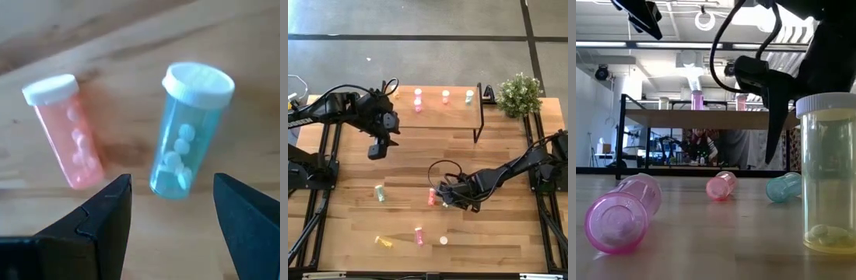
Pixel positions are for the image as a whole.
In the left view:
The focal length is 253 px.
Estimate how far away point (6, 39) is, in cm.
14.1
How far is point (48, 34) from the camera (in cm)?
12.9
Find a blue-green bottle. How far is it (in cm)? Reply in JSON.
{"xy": [186, 133], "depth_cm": 10.7}
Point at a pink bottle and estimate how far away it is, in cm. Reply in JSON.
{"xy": [64, 130], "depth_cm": 14.1}
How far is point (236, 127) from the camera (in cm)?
11.4
